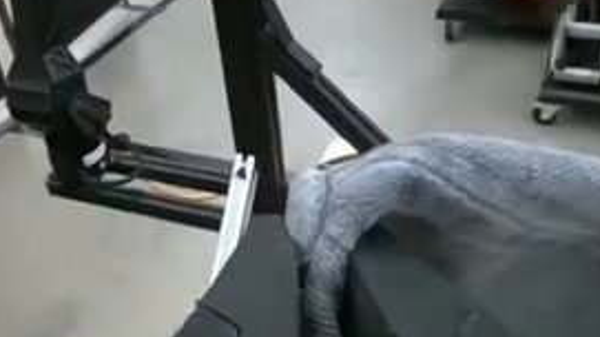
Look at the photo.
Operator: Compute the depth of the point at 34,107 in camera coordinates.
Robot: 71.7 centimeters.
Operator: So how far is the point at 147,36 from the point at 153,74?
Robot: 38.4 centimeters.
Operator: Based on this photo, what's the distance between the point at 127,151 and the point at 224,72?
Robot: 26.1 centimeters.
Operator: depth from camera for the point at 224,72
Robot: 61.3 centimeters.
Operator: Tell me if the point at 147,36 is farther away than the point at 21,240. Reply YES or NO.
Robot: YES.
Operator: Give me the range from the camera to the point at 554,273.
Robot: 11.8 centimeters.
